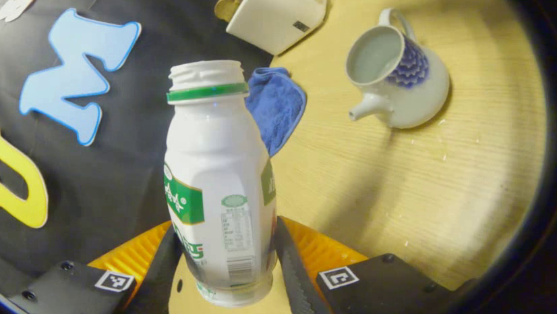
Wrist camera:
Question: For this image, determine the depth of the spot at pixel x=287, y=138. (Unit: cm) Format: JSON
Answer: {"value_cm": 37.0}

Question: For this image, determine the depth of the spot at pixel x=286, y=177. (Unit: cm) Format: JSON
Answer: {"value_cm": 34.1}

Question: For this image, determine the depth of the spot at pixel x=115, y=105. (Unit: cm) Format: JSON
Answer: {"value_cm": 37.6}

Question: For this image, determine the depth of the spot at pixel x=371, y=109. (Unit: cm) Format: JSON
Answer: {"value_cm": 15.8}

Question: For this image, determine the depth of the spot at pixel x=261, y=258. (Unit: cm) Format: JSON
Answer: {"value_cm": 10.6}

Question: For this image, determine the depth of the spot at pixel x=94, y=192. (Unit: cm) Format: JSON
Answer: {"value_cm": 39.7}

